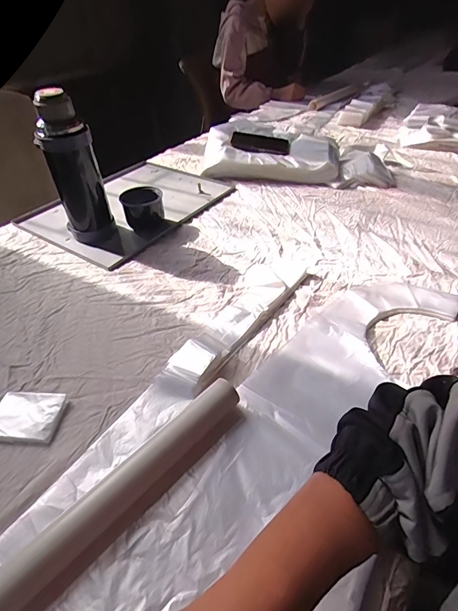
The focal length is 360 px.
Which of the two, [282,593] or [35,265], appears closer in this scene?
[282,593]

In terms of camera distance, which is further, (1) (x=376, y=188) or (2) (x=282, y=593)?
(1) (x=376, y=188)

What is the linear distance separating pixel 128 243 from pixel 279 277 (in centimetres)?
35.8

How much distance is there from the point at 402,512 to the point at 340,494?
1.69 inches

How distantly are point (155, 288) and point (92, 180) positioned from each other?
274mm

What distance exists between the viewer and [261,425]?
1.428ft

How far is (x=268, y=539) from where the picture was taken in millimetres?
246

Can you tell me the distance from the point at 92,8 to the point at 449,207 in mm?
1906

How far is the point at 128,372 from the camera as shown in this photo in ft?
1.676

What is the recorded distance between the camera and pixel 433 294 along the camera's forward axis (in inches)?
23.65

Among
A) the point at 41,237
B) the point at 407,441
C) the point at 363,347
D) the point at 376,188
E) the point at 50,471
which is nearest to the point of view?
the point at 407,441

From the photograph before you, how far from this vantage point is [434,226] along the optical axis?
0.775 meters

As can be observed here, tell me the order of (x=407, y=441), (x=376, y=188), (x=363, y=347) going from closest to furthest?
(x=407, y=441) < (x=363, y=347) < (x=376, y=188)

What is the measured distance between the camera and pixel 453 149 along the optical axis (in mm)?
1082

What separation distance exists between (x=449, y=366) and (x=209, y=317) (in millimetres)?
361

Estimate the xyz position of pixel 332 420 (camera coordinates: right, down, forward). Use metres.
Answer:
(0.128, 0.142, 0.438)

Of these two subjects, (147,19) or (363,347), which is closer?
(363,347)

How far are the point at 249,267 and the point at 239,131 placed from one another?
0.584 m

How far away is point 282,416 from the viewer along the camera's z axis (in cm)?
44.3

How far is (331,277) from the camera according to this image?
0.653 m

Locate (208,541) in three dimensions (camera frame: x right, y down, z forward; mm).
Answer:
(-20, 231, 347)

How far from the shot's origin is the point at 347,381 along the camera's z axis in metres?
0.480

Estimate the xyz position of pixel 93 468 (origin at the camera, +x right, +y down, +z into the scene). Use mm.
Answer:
(-153, 184, 403)
